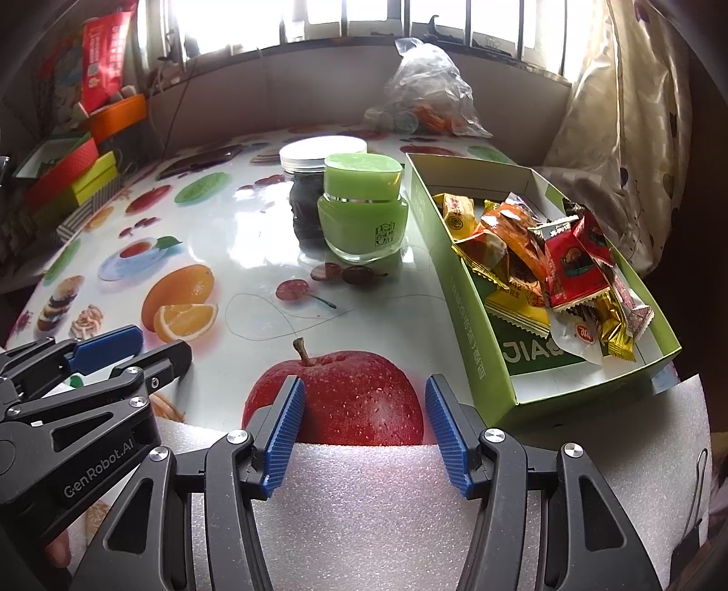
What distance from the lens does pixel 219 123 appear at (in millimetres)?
505

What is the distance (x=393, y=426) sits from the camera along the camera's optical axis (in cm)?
11.5

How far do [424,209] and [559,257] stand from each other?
0.329ft

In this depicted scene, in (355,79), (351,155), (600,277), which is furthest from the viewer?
(355,79)

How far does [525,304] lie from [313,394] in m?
0.118

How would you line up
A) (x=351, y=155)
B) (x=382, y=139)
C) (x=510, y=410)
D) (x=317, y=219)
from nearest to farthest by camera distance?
1. (x=510, y=410)
2. (x=351, y=155)
3. (x=317, y=219)
4. (x=382, y=139)

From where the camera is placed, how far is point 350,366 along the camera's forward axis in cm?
13.5

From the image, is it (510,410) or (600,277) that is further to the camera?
(600,277)

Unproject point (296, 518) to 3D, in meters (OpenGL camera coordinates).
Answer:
(-0.025, -0.079, -0.082)

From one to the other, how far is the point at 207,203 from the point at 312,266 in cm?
18.8

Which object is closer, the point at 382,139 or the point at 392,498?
the point at 392,498

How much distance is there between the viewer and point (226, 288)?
0.174 m

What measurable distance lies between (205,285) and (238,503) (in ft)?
0.536

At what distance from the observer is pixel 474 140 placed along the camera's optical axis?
17.15 inches

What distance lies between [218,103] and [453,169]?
607 millimetres

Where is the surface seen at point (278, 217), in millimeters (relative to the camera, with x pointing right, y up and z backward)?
(-75, 83, -233)

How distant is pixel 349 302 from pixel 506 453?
0.388 ft

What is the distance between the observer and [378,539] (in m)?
0.077

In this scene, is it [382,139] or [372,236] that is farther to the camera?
[382,139]

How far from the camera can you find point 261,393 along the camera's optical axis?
126 millimetres

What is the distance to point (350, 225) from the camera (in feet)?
0.521

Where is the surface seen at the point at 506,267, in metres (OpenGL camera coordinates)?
(0.078, 0.023, -0.136)

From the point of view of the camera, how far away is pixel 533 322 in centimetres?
12.7
